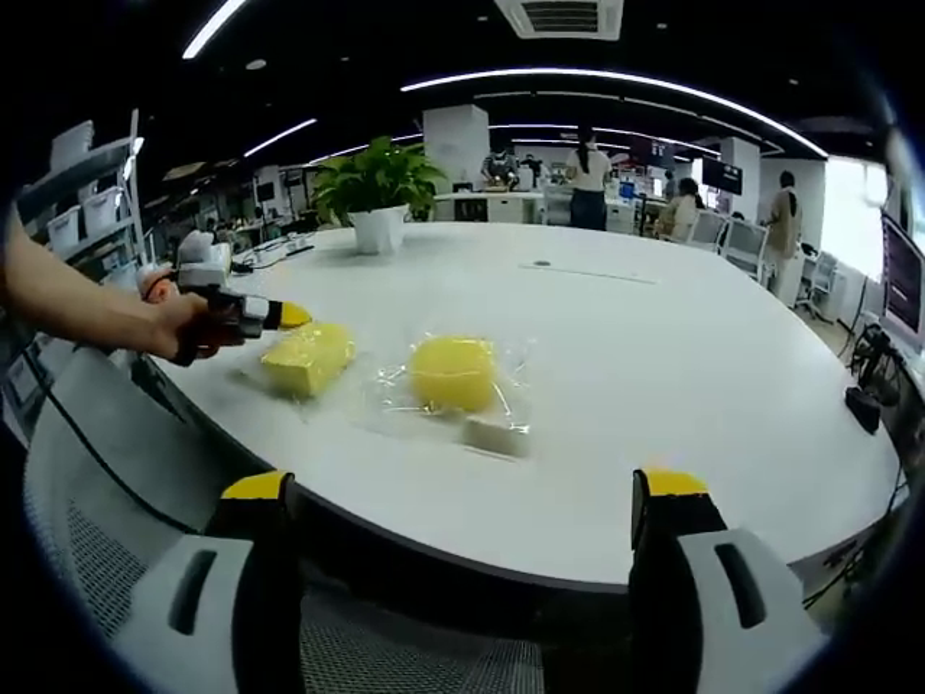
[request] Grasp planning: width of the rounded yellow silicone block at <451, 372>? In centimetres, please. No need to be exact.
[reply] Looks like 8 cm.
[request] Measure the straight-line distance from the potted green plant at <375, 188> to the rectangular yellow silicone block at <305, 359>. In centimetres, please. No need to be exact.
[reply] That's roughly 59 cm.
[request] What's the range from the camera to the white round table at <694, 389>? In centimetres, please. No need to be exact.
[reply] Roughly 26 cm from the viewpoint.
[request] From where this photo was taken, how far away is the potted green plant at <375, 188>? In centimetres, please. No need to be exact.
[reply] About 69 cm from the camera.
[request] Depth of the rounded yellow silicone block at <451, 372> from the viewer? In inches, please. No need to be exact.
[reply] The rounded yellow silicone block at <451, 372> sits about 10 in away.
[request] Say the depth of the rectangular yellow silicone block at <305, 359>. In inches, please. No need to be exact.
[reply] Looks like 11 in.
